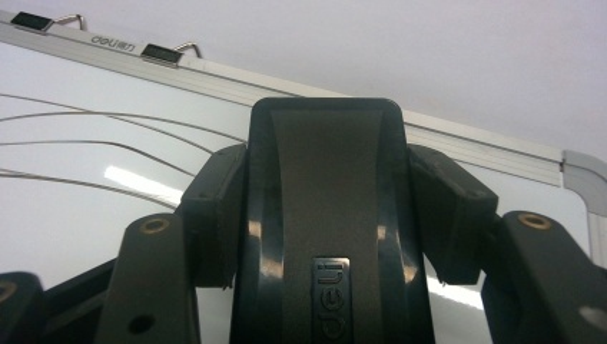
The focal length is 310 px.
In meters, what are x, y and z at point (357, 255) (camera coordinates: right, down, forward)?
(0.013, 0.021, 0.077)

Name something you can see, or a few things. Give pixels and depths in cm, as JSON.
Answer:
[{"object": "eraser", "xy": [325, 231], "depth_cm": 7.9}, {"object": "scribble", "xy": [92, 142], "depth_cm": 12.9}]

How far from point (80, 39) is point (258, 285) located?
0.150 meters

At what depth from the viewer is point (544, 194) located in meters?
0.121

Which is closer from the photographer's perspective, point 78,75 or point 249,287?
point 249,287

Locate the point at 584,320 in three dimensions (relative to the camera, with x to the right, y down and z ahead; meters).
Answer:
(0.041, 0.022, 0.045)

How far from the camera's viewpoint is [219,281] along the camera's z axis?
7.6cm

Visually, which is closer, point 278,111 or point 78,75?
point 278,111

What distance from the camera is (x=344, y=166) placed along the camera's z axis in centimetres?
8.8

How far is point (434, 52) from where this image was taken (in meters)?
0.166

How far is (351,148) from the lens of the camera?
91 mm

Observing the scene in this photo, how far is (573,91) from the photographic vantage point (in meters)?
0.157

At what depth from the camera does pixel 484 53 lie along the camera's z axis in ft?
0.546

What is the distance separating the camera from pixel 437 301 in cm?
10.1

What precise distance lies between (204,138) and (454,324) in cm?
11.5

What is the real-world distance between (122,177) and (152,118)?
2.8 centimetres

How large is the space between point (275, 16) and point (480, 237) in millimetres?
156

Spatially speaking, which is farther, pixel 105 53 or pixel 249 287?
pixel 105 53
